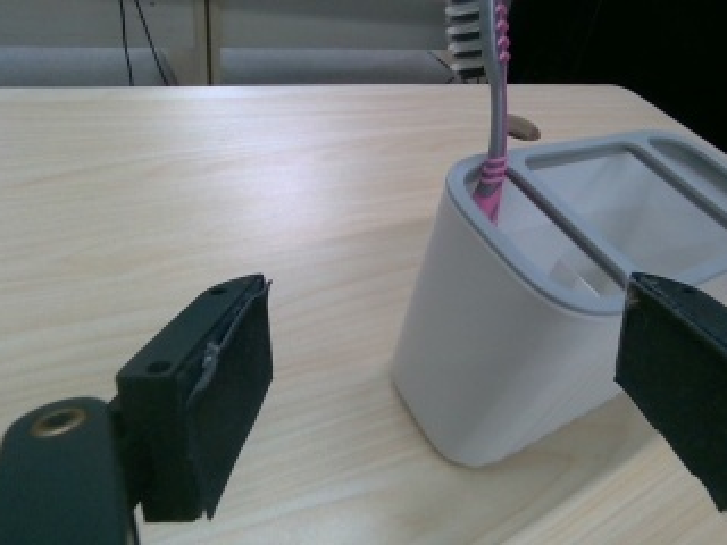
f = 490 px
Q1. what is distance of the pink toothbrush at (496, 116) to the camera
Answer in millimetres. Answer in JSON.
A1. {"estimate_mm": 163}

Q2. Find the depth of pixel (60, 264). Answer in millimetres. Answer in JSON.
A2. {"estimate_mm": 250}

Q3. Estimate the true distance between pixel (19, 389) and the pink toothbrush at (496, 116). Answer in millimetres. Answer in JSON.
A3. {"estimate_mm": 211}

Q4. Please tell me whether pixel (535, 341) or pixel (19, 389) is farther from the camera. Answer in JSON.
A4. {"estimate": "pixel (19, 389)"}

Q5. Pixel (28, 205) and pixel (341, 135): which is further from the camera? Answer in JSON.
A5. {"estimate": "pixel (341, 135)"}

